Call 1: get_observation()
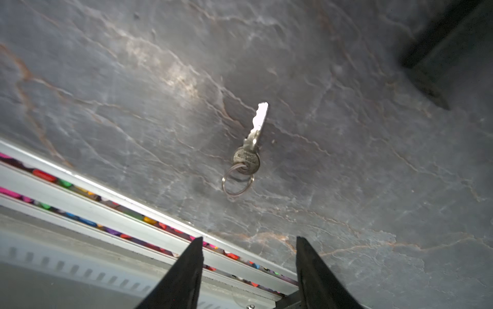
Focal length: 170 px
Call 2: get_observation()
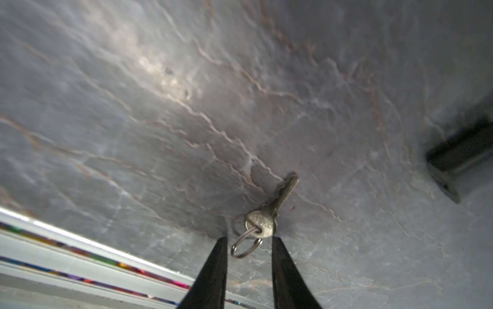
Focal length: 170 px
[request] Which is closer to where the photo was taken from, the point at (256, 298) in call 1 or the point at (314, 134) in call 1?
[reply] the point at (314, 134) in call 1
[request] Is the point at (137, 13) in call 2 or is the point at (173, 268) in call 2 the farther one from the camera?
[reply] the point at (173, 268) in call 2
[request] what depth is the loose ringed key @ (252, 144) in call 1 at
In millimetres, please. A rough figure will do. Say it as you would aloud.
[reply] ninety-five millimetres
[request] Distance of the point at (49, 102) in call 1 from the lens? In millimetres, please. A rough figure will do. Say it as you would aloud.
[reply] eighty-one millimetres
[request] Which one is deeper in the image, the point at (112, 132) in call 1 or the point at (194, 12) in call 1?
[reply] the point at (112, 132) in call 1
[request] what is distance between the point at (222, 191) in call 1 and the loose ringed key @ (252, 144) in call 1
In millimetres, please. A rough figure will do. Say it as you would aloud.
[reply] thirty-nine millimetres
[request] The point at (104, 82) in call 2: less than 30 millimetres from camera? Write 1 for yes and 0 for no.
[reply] 0
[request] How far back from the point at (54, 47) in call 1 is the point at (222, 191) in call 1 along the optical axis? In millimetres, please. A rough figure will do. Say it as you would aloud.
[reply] forty-four millimetres
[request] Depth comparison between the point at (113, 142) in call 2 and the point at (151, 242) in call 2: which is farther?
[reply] the point at (151, 242) in call 2
